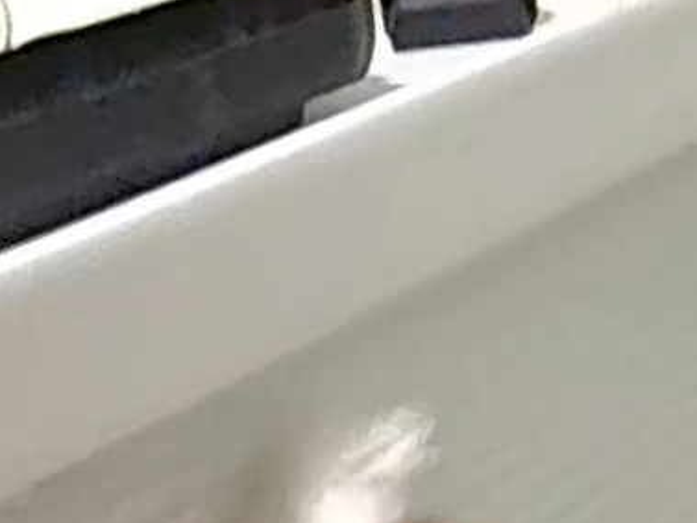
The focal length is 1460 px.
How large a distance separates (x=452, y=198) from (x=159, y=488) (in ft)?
0.274

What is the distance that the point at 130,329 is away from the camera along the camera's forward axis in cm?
25.9

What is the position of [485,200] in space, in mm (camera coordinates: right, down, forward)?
(29, -13, 307)

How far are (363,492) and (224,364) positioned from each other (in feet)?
0.148

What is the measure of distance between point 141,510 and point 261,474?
2.7cm

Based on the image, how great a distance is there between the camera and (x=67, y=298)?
250 millimetres

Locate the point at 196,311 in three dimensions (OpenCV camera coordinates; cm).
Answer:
(-2.7, 0.9, 26.7)

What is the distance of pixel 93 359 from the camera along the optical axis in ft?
0.840

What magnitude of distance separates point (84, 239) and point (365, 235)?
0.060 metres

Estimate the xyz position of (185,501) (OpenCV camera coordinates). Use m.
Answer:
(-0.033, 0.049, 0.308)

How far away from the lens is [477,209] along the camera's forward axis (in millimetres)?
305

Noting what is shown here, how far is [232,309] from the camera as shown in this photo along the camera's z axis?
0.272m

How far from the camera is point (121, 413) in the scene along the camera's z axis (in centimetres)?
26.2

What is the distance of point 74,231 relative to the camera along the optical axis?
249 mm

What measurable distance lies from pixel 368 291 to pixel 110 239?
0.059 metres

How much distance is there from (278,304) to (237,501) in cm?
5.7

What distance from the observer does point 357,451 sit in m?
0.302

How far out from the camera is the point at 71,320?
252mm
